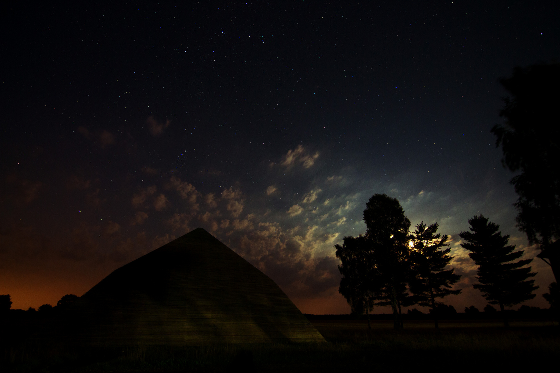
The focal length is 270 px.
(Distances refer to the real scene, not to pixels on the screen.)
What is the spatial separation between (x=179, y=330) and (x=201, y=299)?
2.16m

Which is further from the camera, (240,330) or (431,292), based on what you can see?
(431,292)

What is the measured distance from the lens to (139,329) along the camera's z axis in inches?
610

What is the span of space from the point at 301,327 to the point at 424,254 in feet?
70.2

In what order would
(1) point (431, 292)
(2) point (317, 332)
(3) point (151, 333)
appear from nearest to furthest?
1. (3) point (151, 333)
2. (2) point (317, 332)
3. (1) point (431, 292)

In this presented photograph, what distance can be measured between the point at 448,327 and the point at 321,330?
16.2 metres

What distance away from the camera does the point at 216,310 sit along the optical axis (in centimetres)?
1758

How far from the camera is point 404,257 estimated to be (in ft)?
96.9

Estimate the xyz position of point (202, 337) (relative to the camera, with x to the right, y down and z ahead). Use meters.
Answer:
(-4.55, 8.91, 16.14)

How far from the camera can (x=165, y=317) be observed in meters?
16.3

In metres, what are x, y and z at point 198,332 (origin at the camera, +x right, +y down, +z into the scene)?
(-4.87, 8.68, 16.31)

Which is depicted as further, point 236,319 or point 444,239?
point 444,239

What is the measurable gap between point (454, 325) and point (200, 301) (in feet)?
124

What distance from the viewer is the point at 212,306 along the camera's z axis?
17.7 m

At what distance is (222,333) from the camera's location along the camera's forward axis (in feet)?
54.7

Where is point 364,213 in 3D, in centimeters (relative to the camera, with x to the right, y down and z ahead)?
(977, 312, 3153)

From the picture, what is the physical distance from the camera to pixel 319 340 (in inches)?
730

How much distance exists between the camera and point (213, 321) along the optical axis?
17078 mm

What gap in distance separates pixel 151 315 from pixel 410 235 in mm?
26061

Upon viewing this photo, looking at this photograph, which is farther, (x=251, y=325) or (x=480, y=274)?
(x=480, y=274)

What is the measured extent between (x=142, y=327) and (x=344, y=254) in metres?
25.1

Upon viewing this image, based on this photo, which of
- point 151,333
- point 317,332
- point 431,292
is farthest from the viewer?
point 431,292

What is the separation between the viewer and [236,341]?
16.5m
